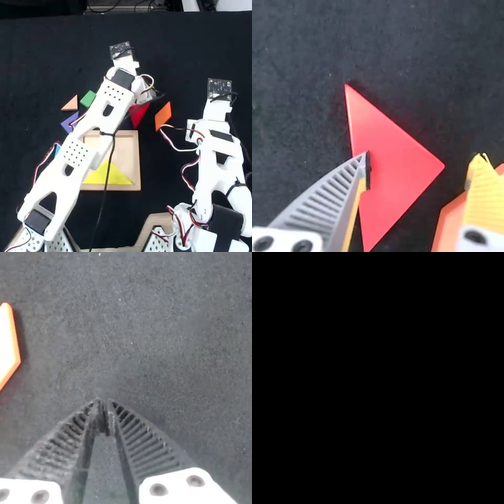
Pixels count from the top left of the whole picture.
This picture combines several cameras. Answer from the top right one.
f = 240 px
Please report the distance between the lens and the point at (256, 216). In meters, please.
Around 0.121 m.
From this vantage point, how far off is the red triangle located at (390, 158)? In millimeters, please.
Looks like 117 mm.
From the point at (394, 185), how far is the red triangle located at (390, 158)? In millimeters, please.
My estimate is 15 mm.
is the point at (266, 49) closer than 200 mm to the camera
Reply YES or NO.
YES
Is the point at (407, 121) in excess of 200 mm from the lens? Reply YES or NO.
NO
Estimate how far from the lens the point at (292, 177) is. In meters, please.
It's about 0.120 m away.
